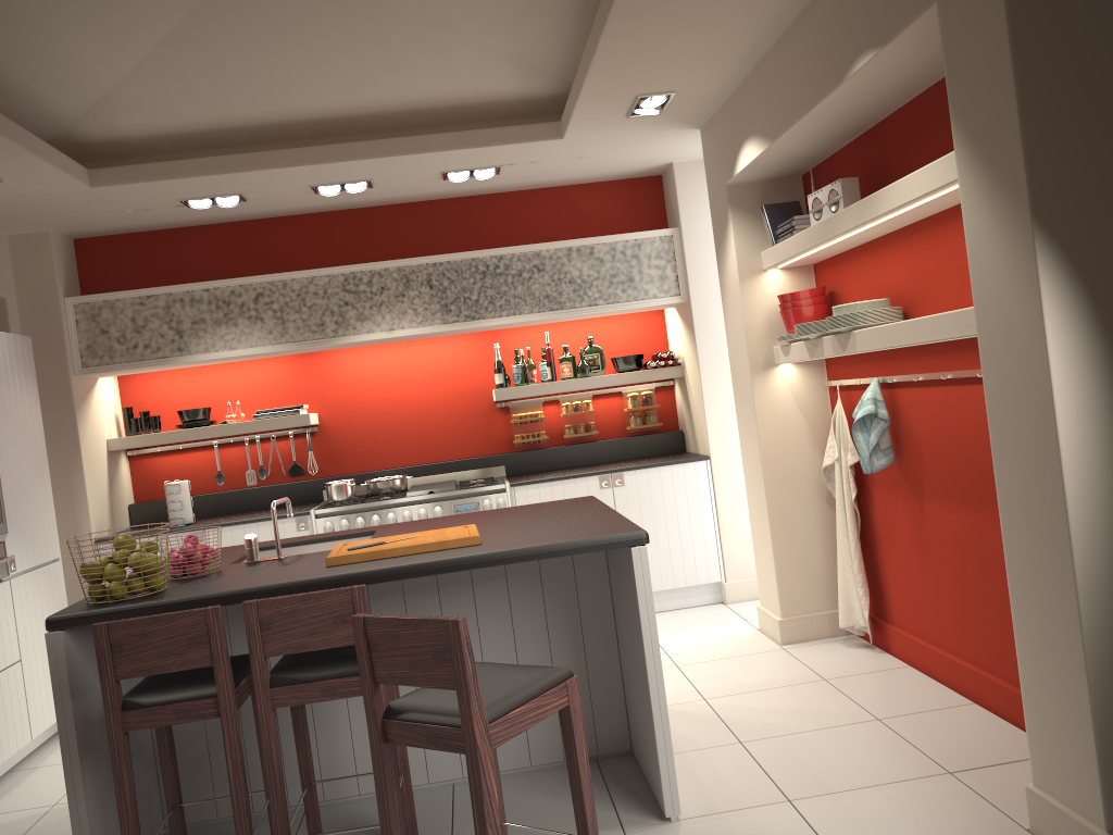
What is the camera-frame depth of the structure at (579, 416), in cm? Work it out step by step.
Edge pixels: (575, 394), (581, 439)
Actual size across the view ≈ 34.3 cm
Size in the image = √((581 - 575)² + (439 - 394)²) = 45 px
Focal length ≈ 960 px
Distance = focal length · actual size / size in the image = 960 · 34.3 / 45 = 731.7 cm
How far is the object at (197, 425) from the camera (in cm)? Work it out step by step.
Edge pixels: (175, 427), (214, 423)
Actual size across the view ≈ 27.3 cm
Size in the image = √((214 - 175)² + (427 - 423)²) = 39 px
Distance = focal length · actual size / size in the image = 960 · 27.3 / 39 = 672.0 cm
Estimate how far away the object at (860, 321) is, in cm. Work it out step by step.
Edge pixels: (831, 324), (903, 314)
Actual size across the view ≈ 33.1 cm
Size in the image = √((903 - 831)² + (324 - 314)²) = 73 px
Distance = focal length · actual size / size in the image = 960 · 33.1 / 73 = 435.3 cm
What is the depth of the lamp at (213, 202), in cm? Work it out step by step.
Edge pixels: (183, 205), (245, 199)
Actual size across the view ≈ 38.1 cm
Size in the image = √((245 - 183)² + (205 - 199)²) = 62 px
Distance = focal length · actual size / size in the image = 960 · 38.1 / 62 = 589.9 cm
